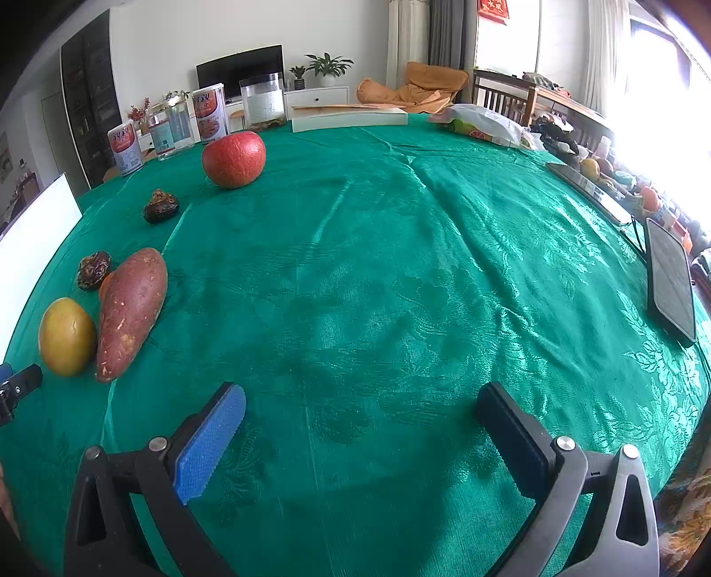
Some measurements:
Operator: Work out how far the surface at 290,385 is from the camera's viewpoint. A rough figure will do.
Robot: Around 0.11 m.
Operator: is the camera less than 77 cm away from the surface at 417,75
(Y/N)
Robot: N.
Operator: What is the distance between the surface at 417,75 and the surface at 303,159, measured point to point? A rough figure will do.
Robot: Around 2.31 m.
